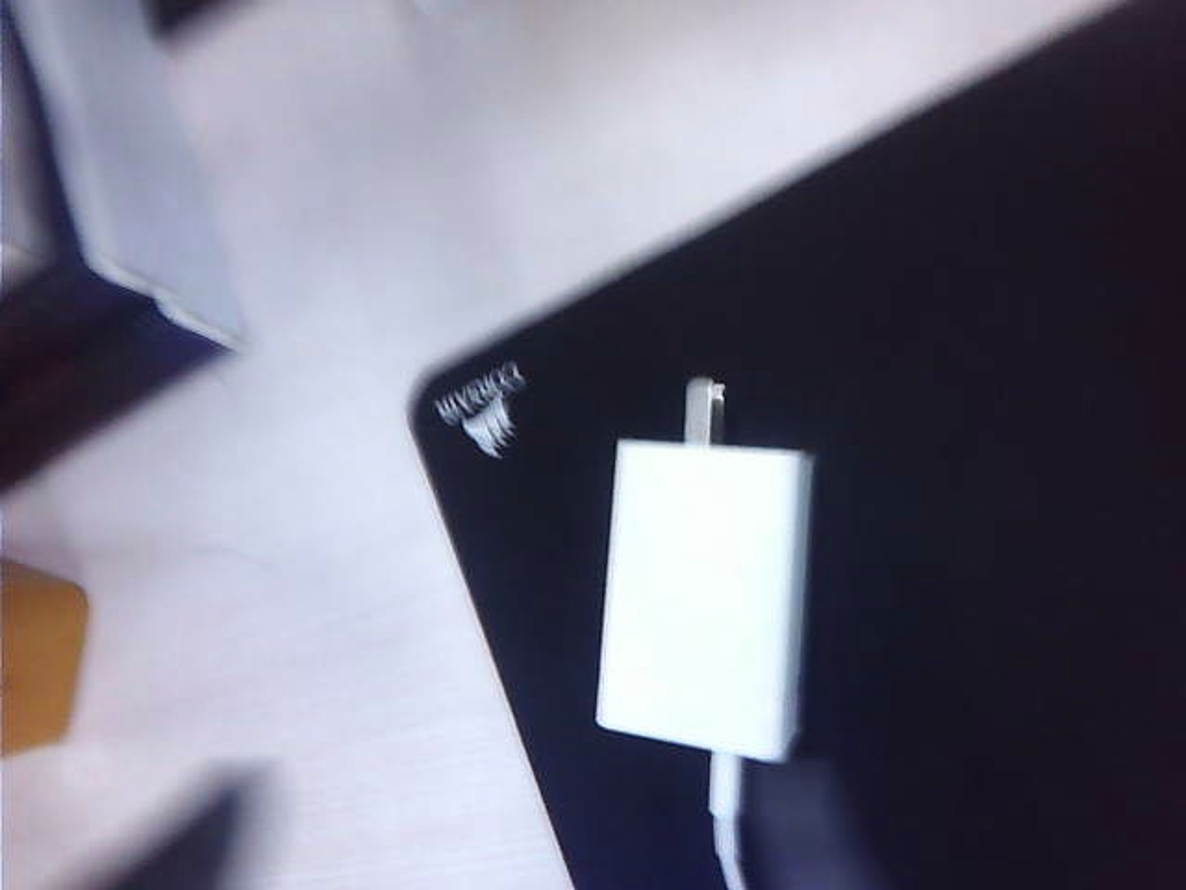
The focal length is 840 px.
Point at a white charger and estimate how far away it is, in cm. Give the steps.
Location: (706, 573)
Opposite edges: (605, 625), (799, 640)
Size in the image = √((799 − 605)² + (640 − 625)²) = 195 px
Actual size ≈ 4.6 cm
Distance = focal length × actual size / size in the image = 840 × 4.6 / 195 = 19.8 cm
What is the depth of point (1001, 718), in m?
0.201
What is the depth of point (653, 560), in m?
0.203
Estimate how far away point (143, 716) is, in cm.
30.4
